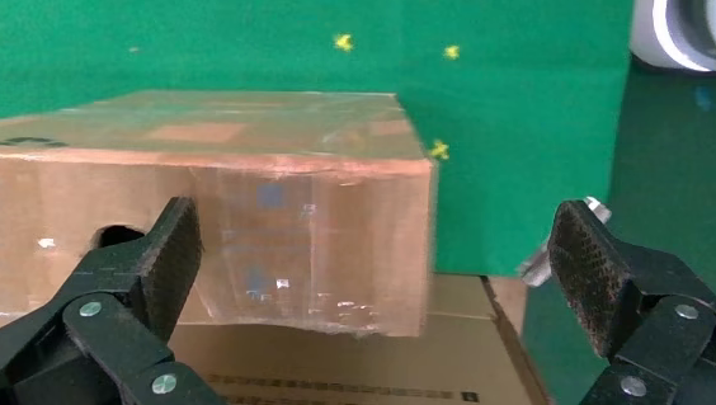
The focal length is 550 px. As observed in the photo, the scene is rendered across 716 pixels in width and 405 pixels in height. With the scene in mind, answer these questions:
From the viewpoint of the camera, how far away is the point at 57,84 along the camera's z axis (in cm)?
35.5

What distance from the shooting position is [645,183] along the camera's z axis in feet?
1.40

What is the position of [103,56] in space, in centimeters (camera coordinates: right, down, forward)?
(-16.6, -9.5, 35.4)

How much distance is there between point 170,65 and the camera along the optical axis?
359 millimetres

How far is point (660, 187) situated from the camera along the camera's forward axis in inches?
16.83

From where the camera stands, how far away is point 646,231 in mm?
435

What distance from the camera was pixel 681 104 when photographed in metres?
0.41

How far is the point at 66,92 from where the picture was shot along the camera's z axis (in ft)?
1.17

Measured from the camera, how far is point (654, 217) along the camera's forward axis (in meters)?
0.43

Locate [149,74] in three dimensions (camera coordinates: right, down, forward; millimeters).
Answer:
(-138, -85, 360)

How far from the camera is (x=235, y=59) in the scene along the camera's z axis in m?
0.36
